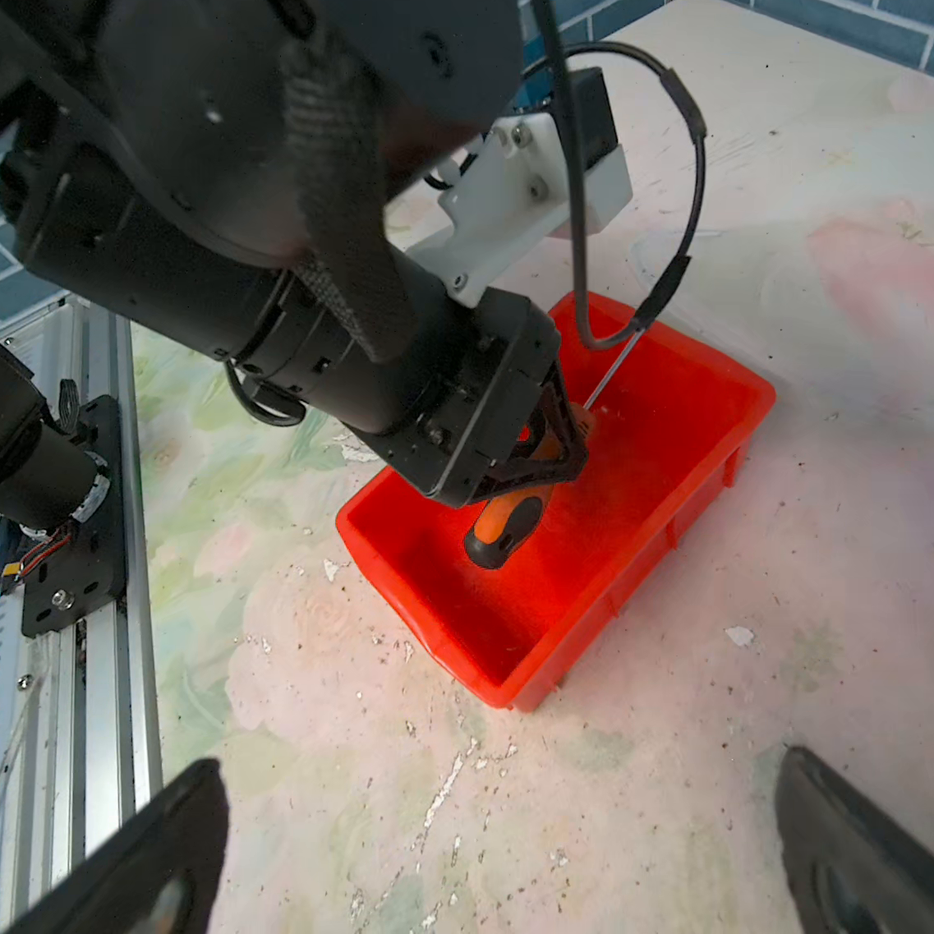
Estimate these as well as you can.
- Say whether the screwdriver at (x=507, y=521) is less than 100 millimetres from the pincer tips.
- No
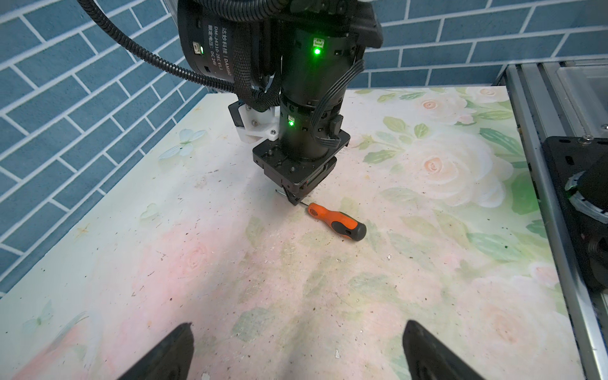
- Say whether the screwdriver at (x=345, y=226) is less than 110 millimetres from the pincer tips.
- No
